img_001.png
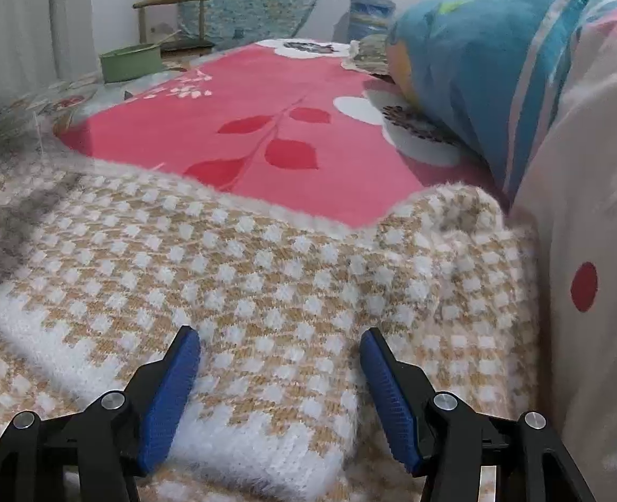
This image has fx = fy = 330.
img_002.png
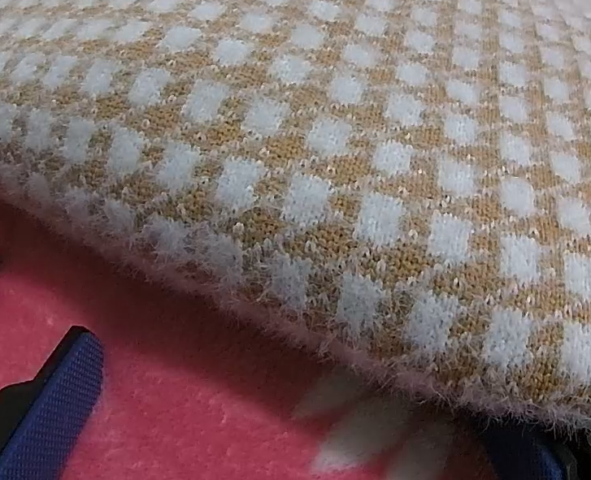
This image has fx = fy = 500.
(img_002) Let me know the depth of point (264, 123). around 8 cm
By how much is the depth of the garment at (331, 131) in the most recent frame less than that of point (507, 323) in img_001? 4 cm
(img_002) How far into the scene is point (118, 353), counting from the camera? around 11 cm
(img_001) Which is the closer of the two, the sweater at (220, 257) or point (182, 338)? point (182, 338)
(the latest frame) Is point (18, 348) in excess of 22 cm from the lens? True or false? false
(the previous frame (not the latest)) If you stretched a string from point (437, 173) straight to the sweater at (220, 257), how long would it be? around 20 cm
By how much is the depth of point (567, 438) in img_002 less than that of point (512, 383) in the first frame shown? 4 cm
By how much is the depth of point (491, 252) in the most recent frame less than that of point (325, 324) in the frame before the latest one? 5 cm
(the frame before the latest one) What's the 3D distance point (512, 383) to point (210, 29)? around 224 cm
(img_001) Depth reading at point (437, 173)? around 25 cm
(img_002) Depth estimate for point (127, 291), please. around 12 cm
